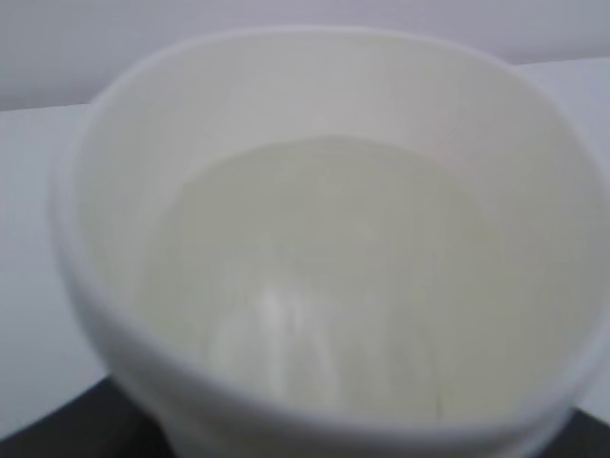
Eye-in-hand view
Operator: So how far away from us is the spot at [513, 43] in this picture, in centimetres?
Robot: 38.1 cm.
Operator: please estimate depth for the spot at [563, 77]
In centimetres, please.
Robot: 35.1 cm.
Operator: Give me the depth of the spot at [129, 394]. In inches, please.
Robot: 3.0 in.
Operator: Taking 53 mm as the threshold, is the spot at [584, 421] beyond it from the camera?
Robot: Yes.
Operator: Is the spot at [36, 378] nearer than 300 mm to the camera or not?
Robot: Yes.
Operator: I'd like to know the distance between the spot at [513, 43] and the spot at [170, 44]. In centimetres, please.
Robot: 26.7 cm.
